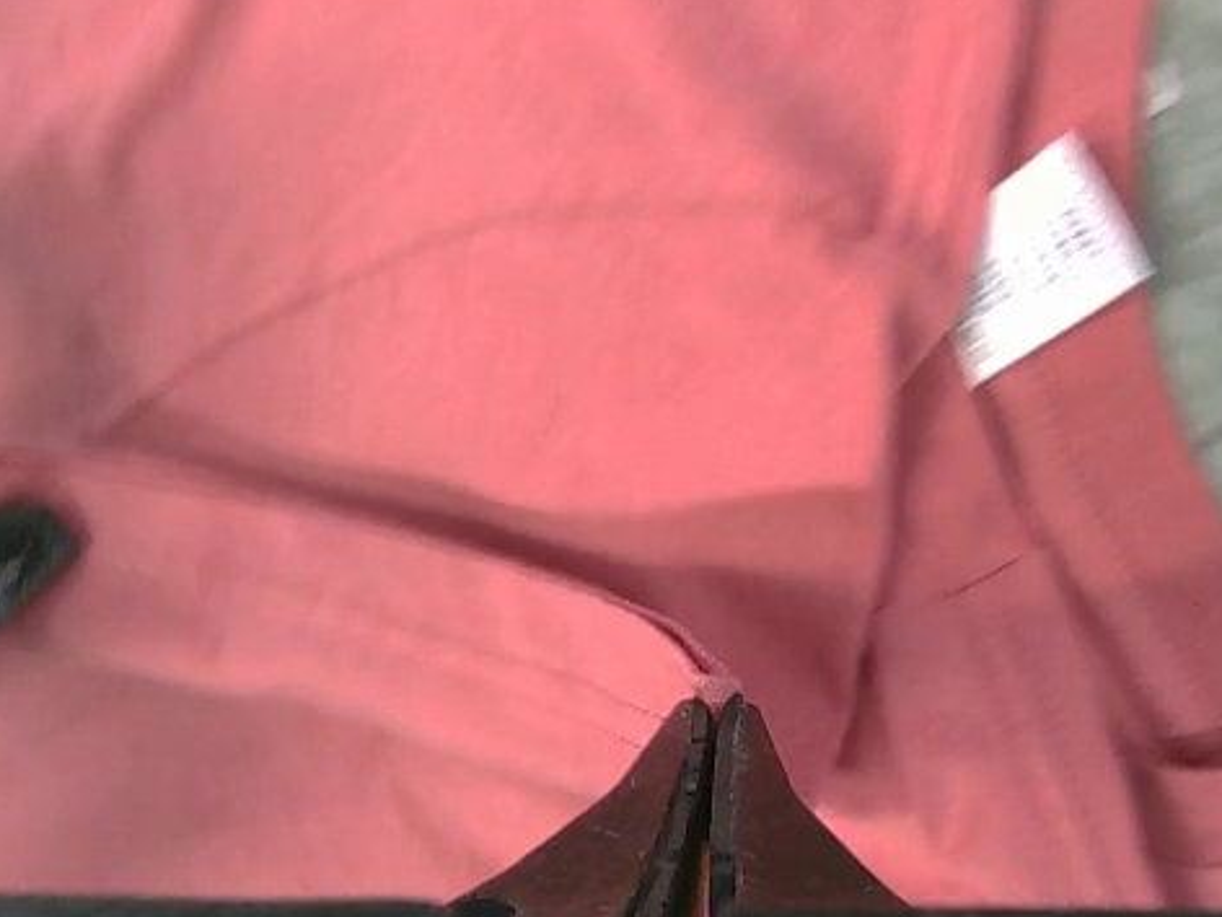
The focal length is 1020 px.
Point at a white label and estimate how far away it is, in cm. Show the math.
Pixel: (1052, 255)
Opposite edges: (989, 204), (1068, 329)
Size in pixels = √((1068 - 989)² + (329 - 204)²) = 148 px
Physical size ≈ 2.4 cm
Depth = focal length · physical size / size in pixels = 1020 · 2.4 / 148 = 16.5 cm
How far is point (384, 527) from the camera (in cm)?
21.6
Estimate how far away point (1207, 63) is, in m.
0.156
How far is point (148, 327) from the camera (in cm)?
23.3
